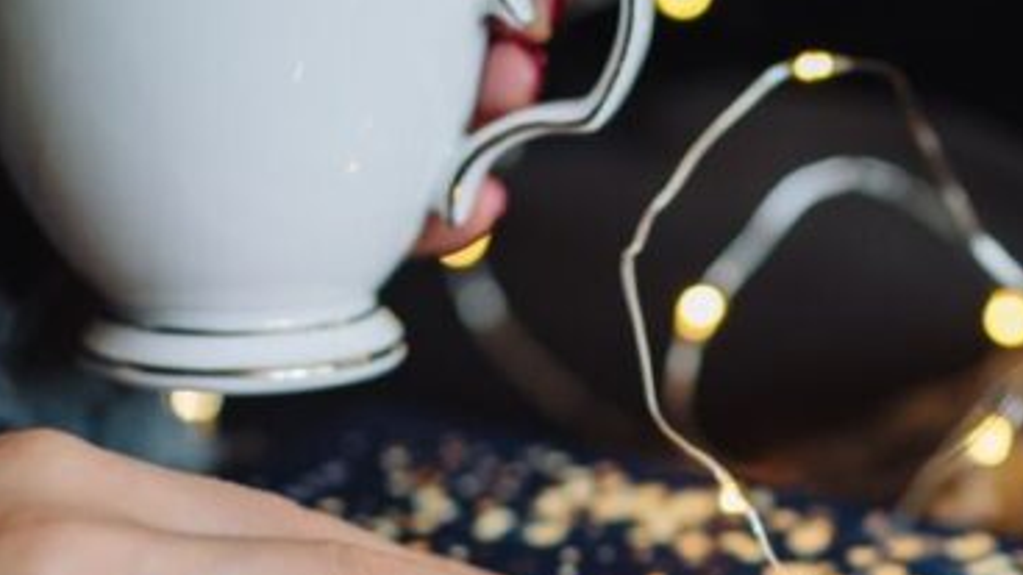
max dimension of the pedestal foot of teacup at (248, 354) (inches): 2.1
